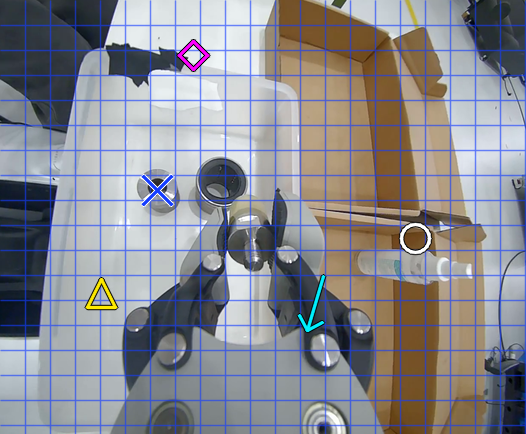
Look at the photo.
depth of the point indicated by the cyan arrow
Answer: 6.5 cm
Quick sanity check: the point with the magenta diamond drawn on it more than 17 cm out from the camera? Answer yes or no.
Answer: Yes
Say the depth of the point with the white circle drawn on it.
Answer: 31.0 cm
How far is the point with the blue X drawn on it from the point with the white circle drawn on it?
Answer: 36.5 cm
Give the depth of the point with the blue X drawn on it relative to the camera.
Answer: 21.3 cm
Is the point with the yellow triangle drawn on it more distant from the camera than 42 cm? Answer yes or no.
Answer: No
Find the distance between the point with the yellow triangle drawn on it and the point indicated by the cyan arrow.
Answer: 25.0 cm
